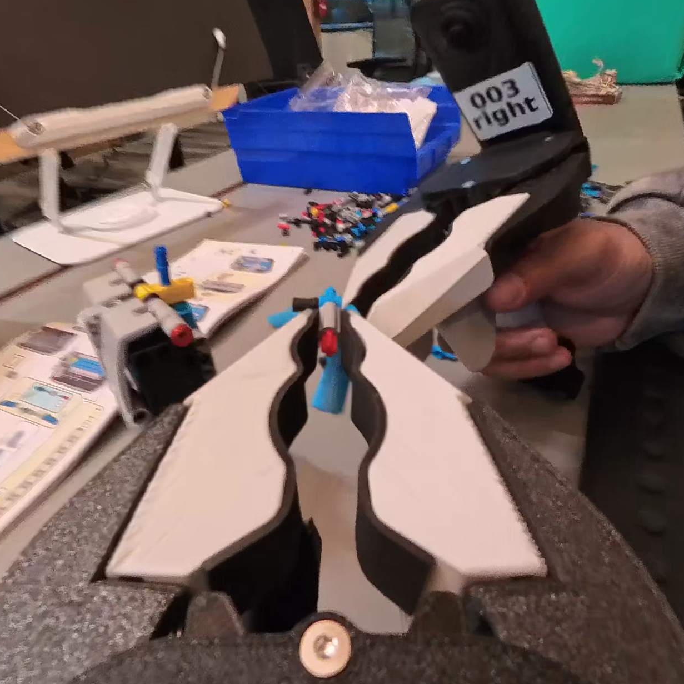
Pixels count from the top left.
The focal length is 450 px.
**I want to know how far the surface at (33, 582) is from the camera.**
6.0 cm

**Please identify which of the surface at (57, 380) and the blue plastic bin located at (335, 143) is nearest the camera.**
the surface at (57, 380)

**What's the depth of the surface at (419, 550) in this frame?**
6.6 cm

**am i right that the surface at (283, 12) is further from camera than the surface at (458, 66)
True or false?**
true

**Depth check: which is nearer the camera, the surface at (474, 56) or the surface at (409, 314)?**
the surface at (409, 314)

